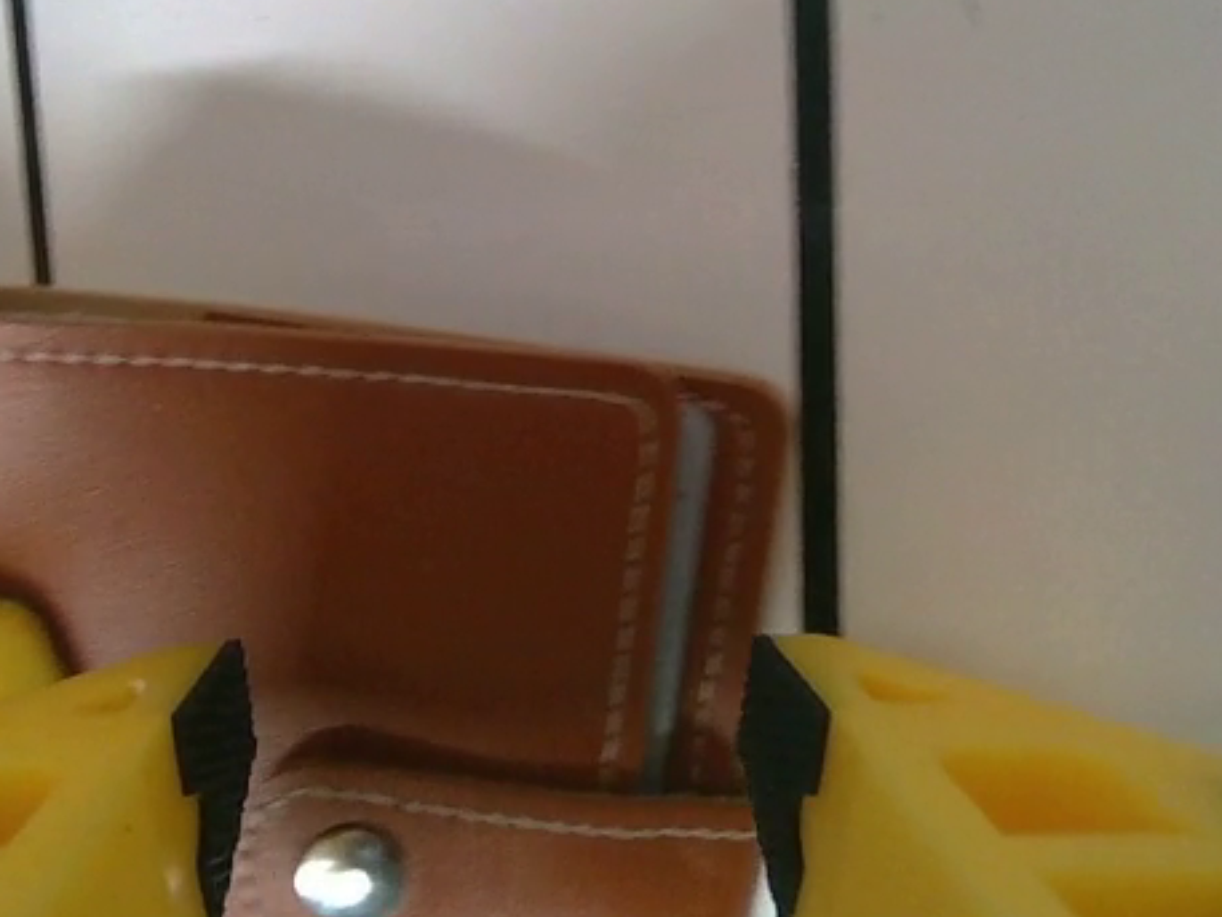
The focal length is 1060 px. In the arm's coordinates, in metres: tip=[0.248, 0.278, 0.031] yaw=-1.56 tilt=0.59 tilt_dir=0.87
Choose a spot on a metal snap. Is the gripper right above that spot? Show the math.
Metal snap: at (346, 875)
Where the gripper would land: (525, 667)
Error right in the picture ≈ -0.016 m
Error up in the picture ≈ -0.022 m
Picture right, in the arm's axes = (cos(yaw), sin(yaw)) = (cos(-1.56), sin(-1.56)) = (0.011, -1.000)
Picture up, in the arm's axes = (-sin(yaw), cos(yaw)) = (1.000, 0.011)
Move = error right × picture right + error up × picture up = -0.016 × (0.011, -1.000) + (-0.022) × (1.000, 0.011) = (-0.022, 0.016) m
Goal = tip + move = (0.248, 0.278) + (-0.022, 0.016) = (0.226, 0.294) m
Distance to move = √((-0.022)² + 0.016²) = 0.027 m
Lined up (within 0.02 m)? 0.027 ≥ 0.02, so no
